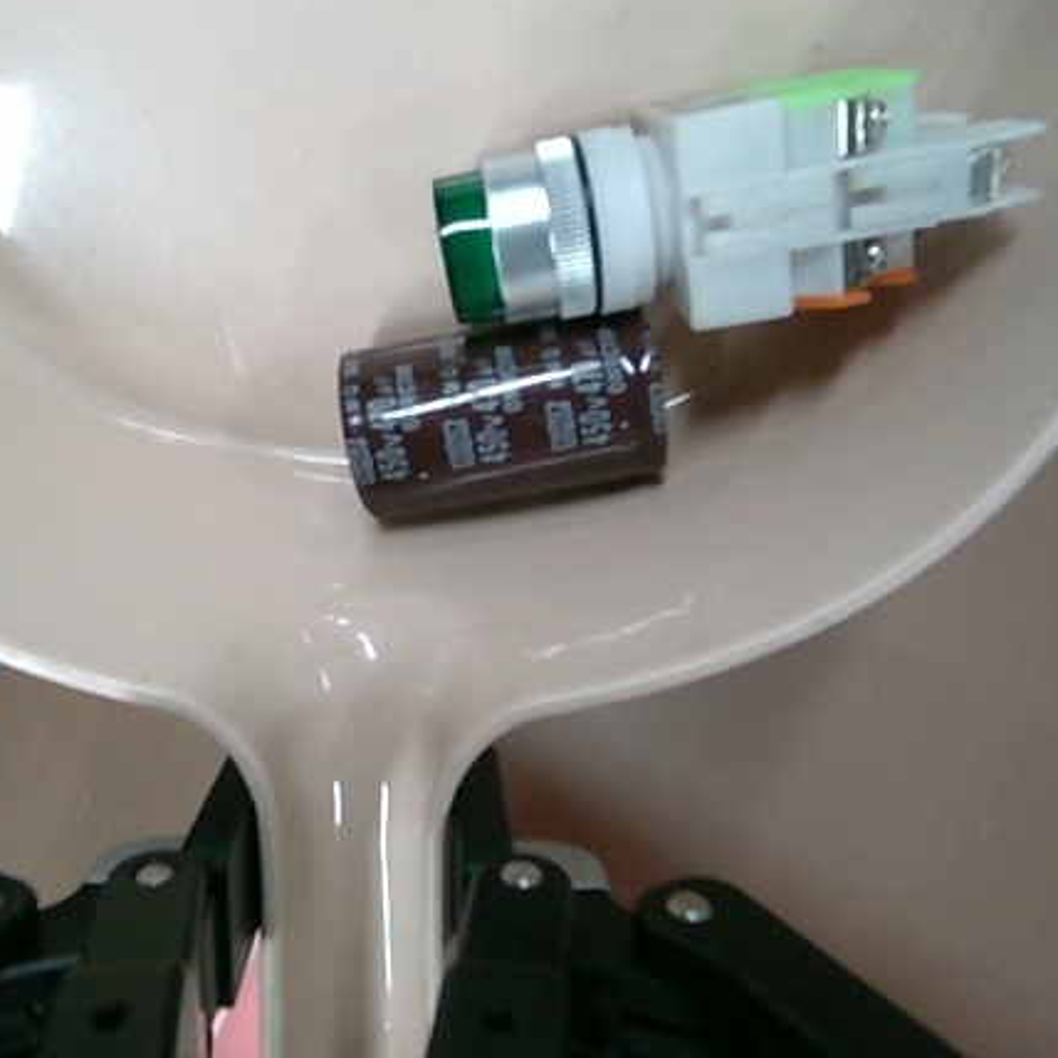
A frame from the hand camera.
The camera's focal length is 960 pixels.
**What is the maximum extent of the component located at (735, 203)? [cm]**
8.3 cm

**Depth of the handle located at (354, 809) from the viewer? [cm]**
13.4 cm

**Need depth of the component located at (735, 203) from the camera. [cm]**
14.2 cm

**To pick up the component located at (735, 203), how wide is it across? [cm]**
3.4 cm

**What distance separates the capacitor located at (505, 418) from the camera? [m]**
0.165 m

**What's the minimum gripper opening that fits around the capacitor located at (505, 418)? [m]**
0.030 m

